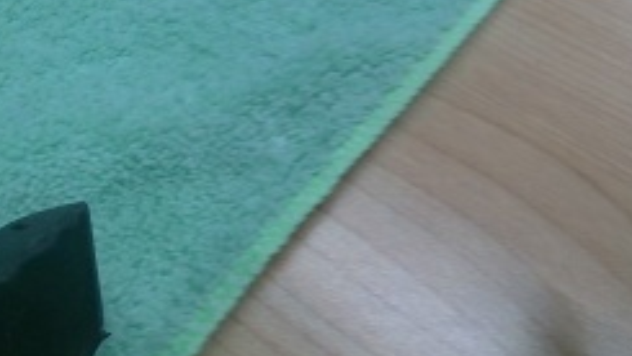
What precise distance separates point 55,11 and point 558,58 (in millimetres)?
133

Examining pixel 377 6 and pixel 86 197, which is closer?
pixel 86 197

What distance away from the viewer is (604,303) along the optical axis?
115 mm

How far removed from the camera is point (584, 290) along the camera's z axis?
116 millimetres

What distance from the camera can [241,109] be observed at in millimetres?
137

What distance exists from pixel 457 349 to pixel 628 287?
3.9 cm

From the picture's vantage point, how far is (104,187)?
128 millimetres

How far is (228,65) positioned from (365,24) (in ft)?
0.123

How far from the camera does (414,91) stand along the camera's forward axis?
138mm

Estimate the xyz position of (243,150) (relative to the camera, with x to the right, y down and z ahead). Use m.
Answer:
(-0.017, -0.006, 0.132)

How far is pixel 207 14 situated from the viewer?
0.150 meters

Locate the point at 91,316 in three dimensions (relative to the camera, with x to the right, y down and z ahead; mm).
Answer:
(-33, 21, 83)

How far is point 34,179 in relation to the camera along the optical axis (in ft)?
0.424

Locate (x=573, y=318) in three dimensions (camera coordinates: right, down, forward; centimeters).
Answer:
(5.3, 2.9, 11.4)

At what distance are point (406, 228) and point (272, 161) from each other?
3.4 centimetres

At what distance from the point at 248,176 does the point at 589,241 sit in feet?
0.251

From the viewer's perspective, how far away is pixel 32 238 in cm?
7.4

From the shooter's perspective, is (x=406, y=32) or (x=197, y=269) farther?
(x=406, y=32)

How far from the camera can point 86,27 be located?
0.491 ft

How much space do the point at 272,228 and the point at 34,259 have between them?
0.058m

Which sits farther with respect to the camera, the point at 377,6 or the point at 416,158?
the point at 377,6
